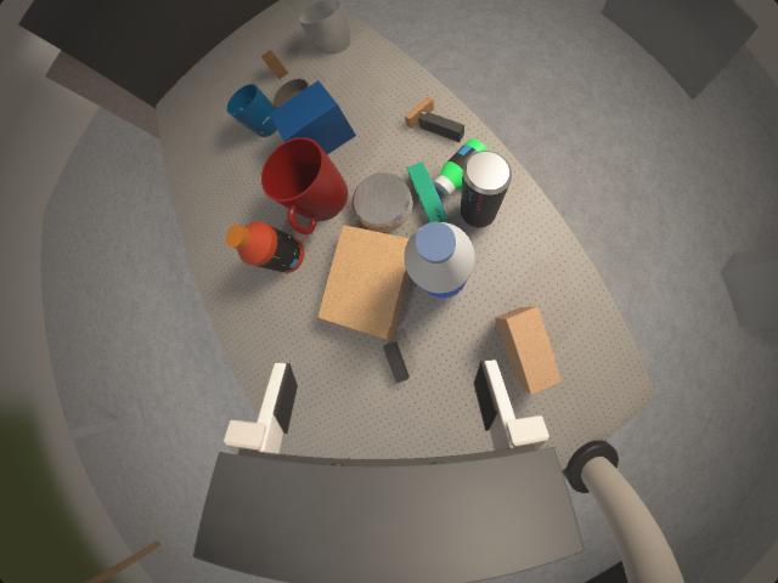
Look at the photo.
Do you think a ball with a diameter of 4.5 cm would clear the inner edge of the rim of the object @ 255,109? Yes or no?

Yes

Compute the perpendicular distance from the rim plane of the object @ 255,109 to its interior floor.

9.5 cm

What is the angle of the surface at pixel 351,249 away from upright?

90 degrees

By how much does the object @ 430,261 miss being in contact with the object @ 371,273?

1.3 cm

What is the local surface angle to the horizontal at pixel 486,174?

0 degrees

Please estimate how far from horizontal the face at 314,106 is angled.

0 degrees

